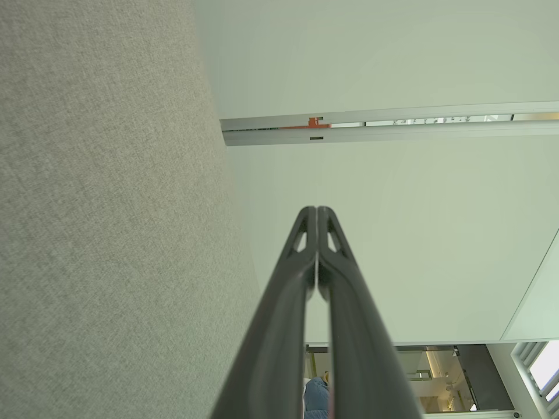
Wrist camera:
Input: What's the range from the camera to point (25, 161)?
Output: roughly 5.8 inches
Input: Can you tell me which is farther away, point (545, 110) or point (147, 274)?
Output: point (545, 110)
Input: Let me check the distance from point (361, 178) to point (16, 386).
Output: roughly 29.5 inches
